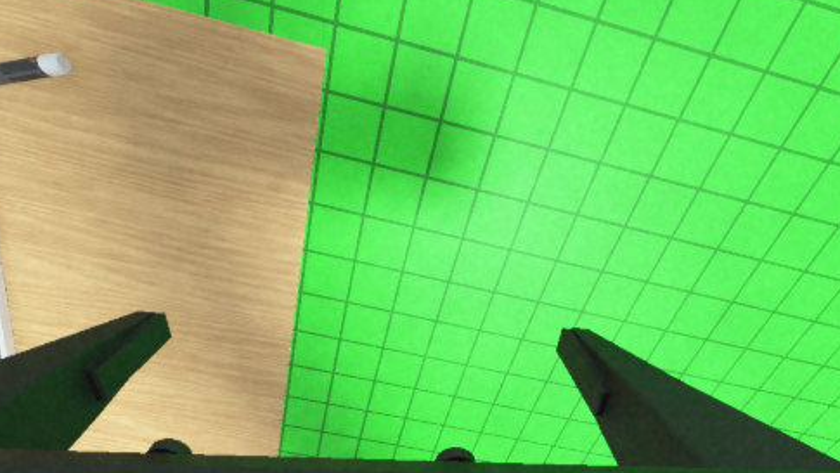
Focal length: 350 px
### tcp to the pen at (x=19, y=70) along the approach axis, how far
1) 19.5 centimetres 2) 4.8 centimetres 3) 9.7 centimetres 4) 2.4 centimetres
3

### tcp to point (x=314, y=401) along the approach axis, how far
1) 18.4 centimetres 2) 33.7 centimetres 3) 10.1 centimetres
3

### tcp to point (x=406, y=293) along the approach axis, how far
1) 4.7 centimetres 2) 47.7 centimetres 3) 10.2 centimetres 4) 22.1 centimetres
3

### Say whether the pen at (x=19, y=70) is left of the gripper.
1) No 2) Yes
2

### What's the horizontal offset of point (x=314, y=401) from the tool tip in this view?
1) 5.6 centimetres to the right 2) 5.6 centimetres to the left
2

